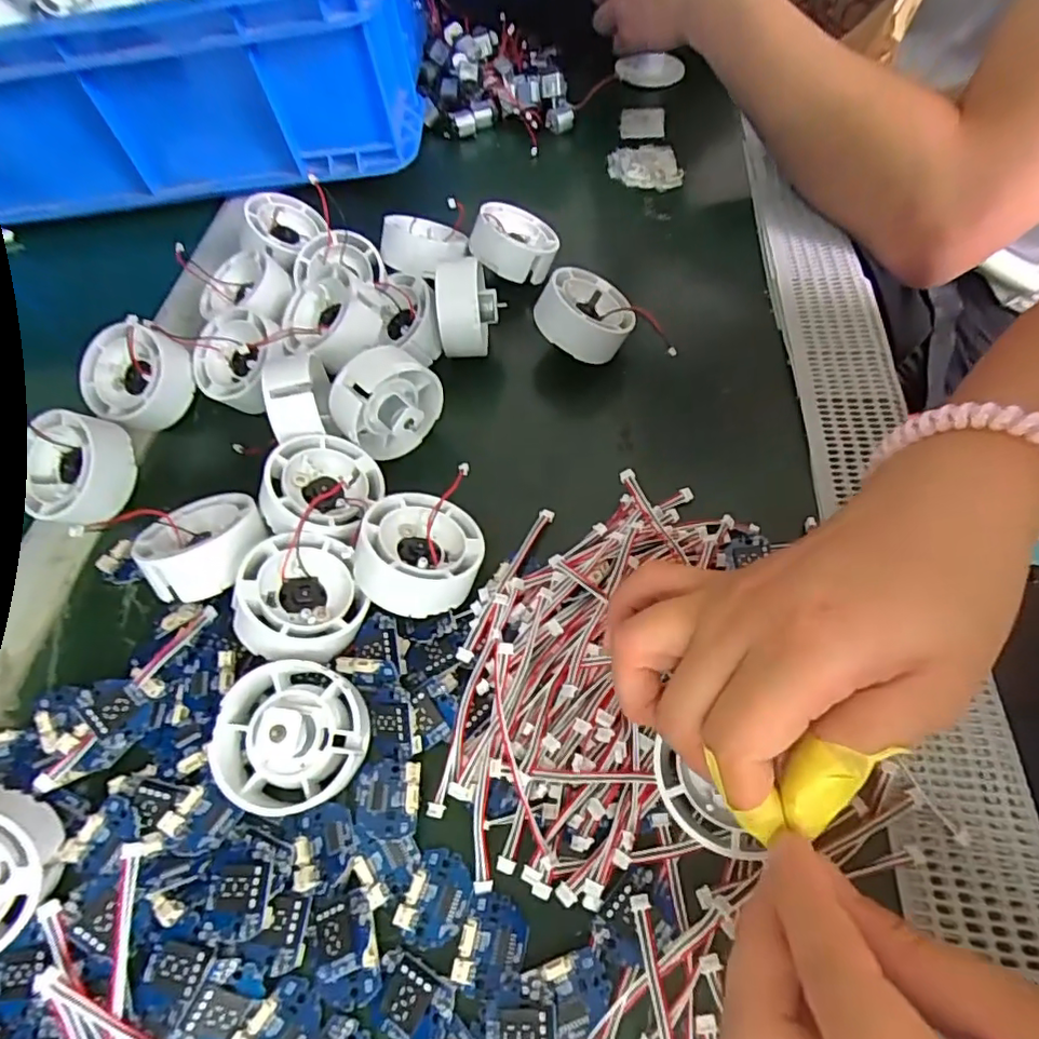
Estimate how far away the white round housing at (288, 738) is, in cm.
23.1
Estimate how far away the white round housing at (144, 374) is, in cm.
33.8
